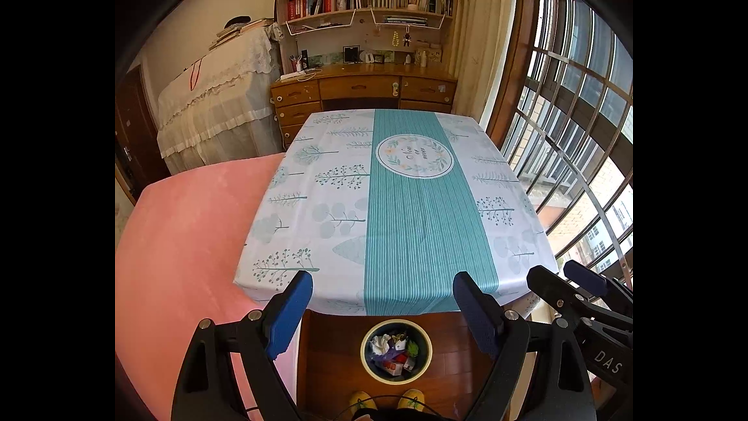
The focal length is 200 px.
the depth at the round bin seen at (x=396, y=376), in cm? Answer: roughly 59.1 cm
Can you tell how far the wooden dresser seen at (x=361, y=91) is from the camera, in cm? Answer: roughly 102.5 cm
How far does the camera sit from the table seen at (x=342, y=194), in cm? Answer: roughly 41.0 cm
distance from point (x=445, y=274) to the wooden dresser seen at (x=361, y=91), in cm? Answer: roughly 116.5 cm
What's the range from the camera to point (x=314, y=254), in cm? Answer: roughly 32.6 cm
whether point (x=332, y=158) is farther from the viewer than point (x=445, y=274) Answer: yes
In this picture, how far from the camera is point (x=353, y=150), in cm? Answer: roughly 50.8 cm
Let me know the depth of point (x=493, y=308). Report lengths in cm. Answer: roughly 7.5 cm
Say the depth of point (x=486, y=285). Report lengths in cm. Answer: roughly 29.6 cm
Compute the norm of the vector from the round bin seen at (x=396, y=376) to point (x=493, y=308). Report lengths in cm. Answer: roughly 75.2 cm
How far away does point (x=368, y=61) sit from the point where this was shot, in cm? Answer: roughly 116.0 cm
